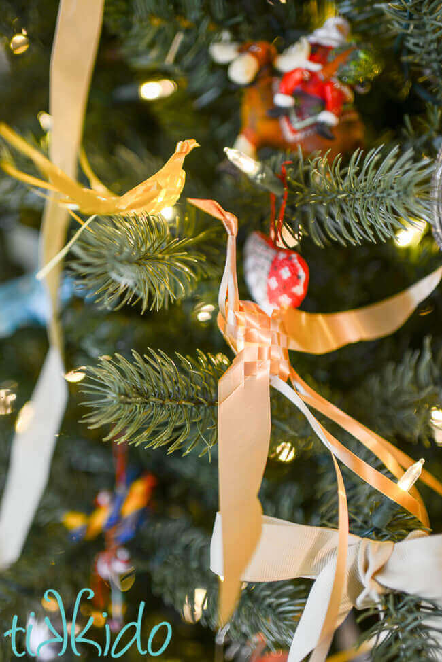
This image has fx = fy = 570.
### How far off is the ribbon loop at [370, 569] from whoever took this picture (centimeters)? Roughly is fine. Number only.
26

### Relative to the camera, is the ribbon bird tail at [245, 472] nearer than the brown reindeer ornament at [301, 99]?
yep

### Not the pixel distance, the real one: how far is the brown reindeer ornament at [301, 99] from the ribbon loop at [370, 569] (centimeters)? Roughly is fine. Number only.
24

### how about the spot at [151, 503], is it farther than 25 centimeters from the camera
yep

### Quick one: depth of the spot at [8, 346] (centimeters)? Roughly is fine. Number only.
41

